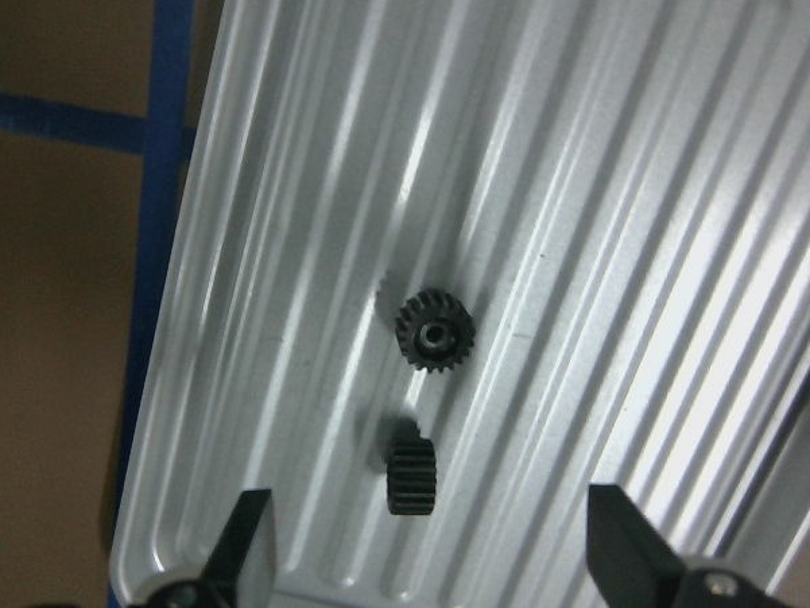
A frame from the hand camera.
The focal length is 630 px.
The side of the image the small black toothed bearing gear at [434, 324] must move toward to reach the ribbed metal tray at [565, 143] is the right.
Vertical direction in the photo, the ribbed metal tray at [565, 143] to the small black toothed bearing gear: down.
